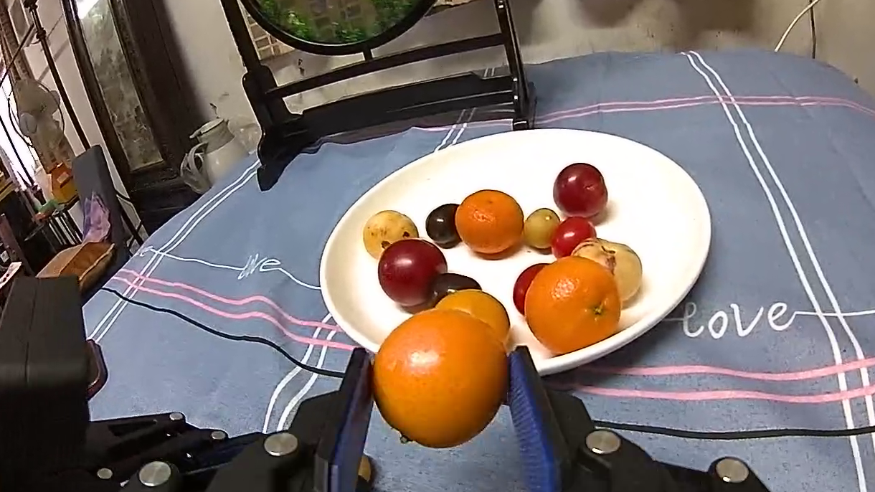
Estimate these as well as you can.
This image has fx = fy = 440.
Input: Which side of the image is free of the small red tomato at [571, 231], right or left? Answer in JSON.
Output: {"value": "left"}
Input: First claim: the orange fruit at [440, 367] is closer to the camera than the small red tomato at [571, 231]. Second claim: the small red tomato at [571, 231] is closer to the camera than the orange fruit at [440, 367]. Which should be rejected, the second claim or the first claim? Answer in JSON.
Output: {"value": "the second claim"}
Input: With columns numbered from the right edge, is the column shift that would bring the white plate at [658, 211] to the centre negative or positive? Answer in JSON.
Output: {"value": "positive"}
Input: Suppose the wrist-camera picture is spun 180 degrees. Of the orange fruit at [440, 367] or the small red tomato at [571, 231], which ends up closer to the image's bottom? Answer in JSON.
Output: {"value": "the small red tomato"}
